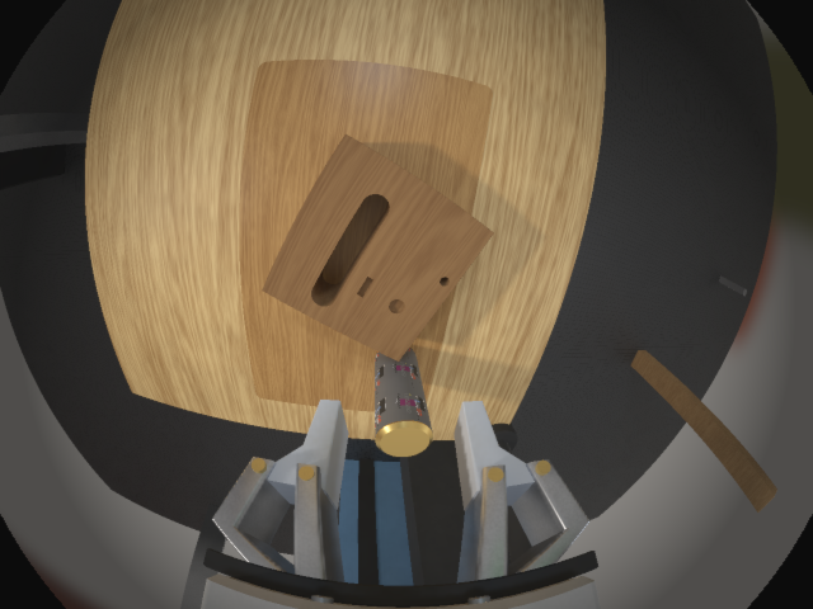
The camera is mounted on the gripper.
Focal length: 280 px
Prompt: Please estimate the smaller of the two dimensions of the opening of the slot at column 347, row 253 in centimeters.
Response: 2.4 cm

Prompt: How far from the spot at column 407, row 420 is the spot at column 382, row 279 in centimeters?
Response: 12.5 cm

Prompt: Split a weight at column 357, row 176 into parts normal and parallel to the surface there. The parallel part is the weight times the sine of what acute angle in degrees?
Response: 0 degrees

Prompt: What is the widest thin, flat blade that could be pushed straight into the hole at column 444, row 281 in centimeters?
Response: 0.9 cm

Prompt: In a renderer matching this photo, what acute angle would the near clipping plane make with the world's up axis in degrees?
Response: 65 degrees

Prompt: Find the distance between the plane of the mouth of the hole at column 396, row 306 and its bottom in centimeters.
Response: 0.5 cm

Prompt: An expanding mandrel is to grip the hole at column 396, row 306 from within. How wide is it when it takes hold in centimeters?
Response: 1.5 cm

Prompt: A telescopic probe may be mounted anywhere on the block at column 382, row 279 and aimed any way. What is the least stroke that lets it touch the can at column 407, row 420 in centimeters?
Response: 1.2 cm

